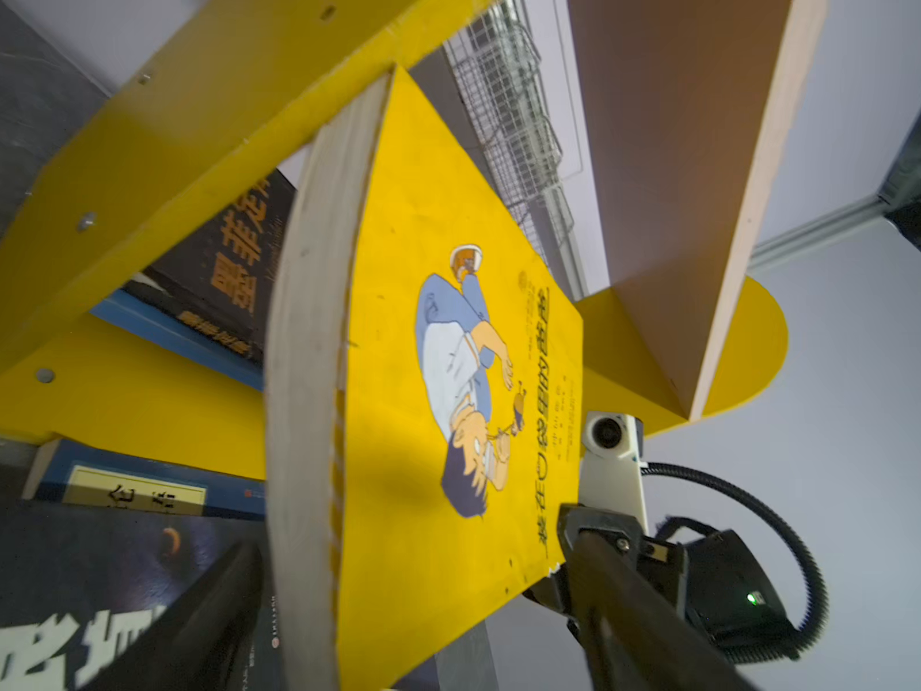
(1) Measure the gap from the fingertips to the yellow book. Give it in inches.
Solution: 1.8 inches.
